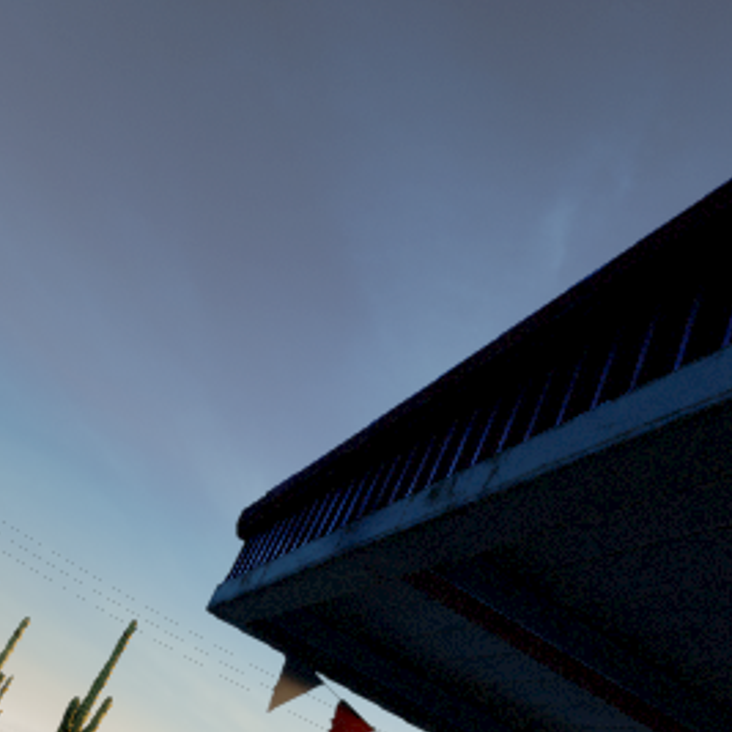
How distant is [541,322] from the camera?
3203 millimetres

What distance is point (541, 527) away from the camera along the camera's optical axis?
9.61 feet

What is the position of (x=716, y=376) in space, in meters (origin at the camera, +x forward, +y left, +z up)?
(2.13, -0.87, -0.04)

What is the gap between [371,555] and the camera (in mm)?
3807

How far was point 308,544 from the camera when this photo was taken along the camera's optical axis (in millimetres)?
4607

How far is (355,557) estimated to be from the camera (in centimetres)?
392

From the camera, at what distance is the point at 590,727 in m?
5.62

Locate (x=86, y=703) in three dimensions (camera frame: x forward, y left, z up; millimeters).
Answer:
(44146, 14249, -17534)

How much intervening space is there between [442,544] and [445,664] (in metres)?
2.78

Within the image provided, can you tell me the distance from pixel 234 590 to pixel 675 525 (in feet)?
10.6

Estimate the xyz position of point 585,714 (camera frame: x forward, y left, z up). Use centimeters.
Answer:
(543, -142, -227)

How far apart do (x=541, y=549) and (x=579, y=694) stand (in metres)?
1.92

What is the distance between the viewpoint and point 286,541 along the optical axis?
5.18 m

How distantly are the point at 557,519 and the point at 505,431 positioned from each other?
17.6 inches

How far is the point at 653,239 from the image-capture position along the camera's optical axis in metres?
2.75

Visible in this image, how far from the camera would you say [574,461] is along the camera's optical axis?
2.52 meters
